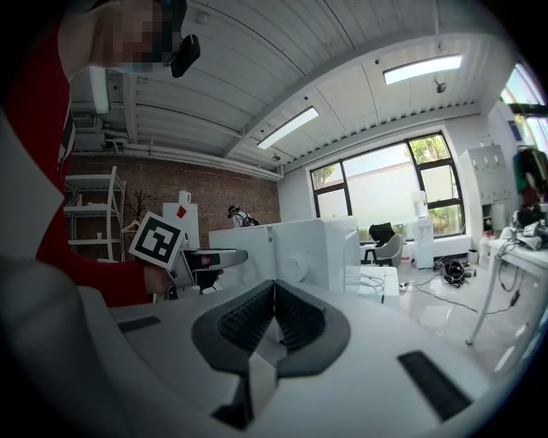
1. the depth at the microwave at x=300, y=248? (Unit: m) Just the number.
0.19
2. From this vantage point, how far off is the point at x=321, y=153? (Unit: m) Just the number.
2.95
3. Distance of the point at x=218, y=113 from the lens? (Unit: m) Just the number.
1.64
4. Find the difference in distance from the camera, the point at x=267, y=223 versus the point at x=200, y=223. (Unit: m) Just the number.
1.22
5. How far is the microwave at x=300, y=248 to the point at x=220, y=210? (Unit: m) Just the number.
2.89
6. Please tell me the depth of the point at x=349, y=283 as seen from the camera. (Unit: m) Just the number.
0.25
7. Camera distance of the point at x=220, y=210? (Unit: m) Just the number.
2.78
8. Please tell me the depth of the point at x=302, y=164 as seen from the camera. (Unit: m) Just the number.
3.36
